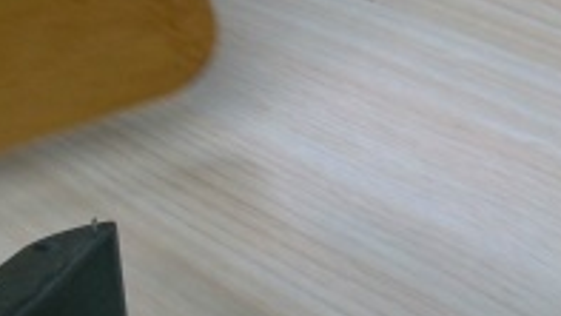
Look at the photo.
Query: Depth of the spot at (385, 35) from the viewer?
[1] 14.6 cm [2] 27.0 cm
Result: [1]
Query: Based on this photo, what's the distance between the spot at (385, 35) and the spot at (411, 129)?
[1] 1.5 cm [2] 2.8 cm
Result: [2]
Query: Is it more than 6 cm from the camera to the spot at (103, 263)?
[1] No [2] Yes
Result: [2]
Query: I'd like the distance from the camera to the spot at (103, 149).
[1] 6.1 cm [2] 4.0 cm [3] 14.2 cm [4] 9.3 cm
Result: [3]
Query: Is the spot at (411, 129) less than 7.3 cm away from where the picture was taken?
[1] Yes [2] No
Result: [2]
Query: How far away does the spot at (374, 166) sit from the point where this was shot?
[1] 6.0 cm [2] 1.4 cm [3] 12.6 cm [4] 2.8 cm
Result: [3]
